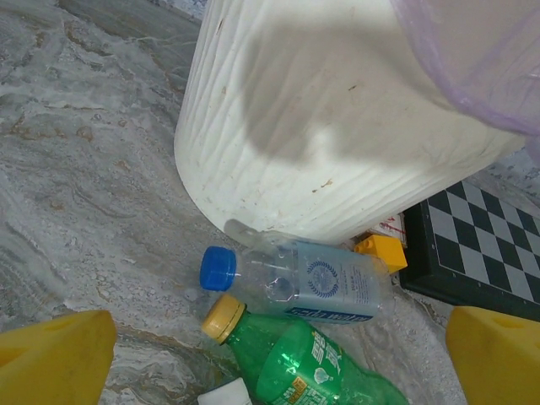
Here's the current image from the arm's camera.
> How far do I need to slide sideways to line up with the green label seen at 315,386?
right 2.4 centimetres
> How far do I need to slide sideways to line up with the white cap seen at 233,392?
left 2.7 centimetres
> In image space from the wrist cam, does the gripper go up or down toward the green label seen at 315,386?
down
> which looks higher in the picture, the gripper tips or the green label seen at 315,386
the gripper tips
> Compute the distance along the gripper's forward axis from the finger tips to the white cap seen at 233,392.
6.1 centimetres
